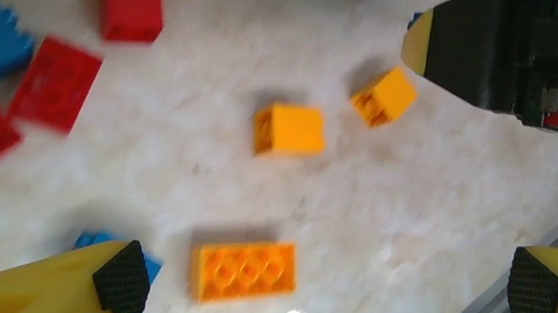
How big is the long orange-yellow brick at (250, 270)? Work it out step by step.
Real size ~ 6.7 cm
Opposite edges: (189, 275), (296, 267)
Size in the image = sqrt((296 - 189)**2 + (275 - 267)**2) = 107 px
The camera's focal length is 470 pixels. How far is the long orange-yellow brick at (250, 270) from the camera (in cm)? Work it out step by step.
Depth = focal length * real size / size in the image = 470 * 6.7 / 107 = 29.4 cm
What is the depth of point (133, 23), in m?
0.278
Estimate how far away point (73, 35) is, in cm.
28.8
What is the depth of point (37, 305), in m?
0.066
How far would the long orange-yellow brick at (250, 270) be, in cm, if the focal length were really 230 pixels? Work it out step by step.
Depth = focal length * real size / size in the image = 230 * 6.7 / 107 = 14.4 cm
